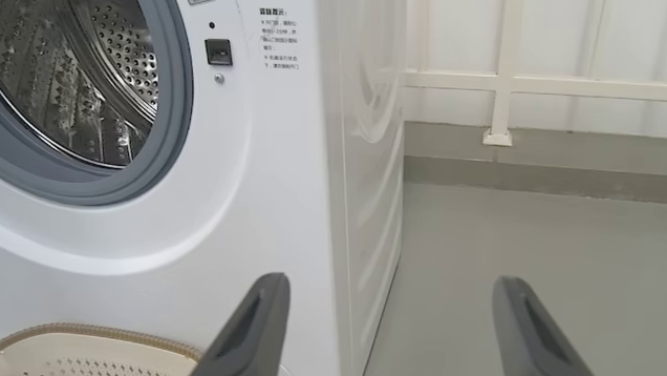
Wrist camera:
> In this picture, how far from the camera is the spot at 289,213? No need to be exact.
It's about 47 cm away.
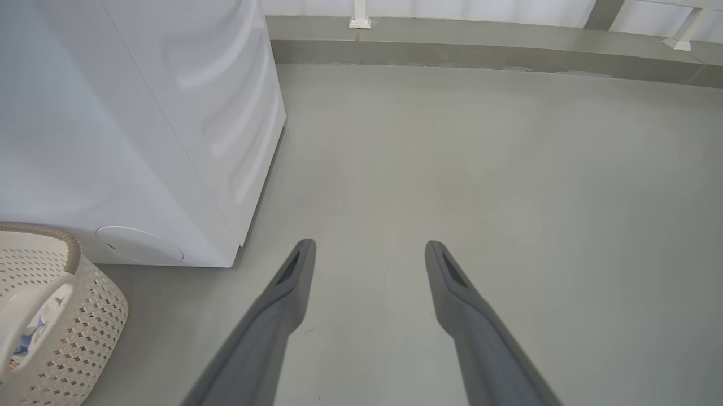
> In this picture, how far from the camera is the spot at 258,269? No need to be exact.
It's about 42 cm away.
